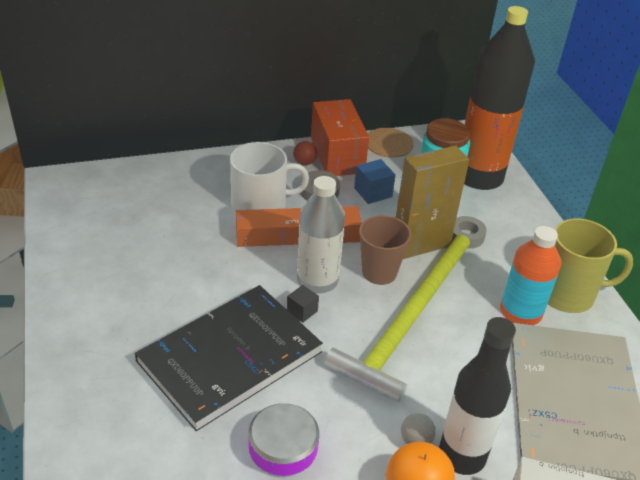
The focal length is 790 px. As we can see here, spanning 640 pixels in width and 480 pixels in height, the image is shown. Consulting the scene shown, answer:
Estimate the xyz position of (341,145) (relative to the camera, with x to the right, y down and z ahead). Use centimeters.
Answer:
(3.6, -16.0, 134.2)

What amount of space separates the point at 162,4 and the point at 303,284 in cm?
52.5

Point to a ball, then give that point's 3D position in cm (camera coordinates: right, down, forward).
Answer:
(418,428), at (11.8, 22.6, 95.4)

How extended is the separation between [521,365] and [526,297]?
0.096m

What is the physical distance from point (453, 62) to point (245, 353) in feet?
2.534

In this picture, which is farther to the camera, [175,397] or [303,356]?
[303,356]

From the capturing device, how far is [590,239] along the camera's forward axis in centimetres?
117.3

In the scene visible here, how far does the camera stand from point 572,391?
3.437 ft

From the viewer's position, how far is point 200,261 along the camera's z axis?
47.53 inches

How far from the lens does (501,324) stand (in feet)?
2.716

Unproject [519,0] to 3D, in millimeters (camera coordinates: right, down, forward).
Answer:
(990, -1189, 3944)

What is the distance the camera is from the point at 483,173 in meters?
1.355

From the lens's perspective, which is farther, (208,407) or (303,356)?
(303,356)

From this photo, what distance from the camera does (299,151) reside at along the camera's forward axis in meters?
1.376

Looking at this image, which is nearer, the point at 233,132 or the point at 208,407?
the point at 208,407

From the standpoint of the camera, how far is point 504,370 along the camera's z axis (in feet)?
2.805

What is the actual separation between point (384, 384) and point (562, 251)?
1.055 ft

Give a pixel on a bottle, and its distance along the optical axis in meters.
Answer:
(320, 238), 1.098 meters

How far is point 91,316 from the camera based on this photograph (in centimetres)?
111.3
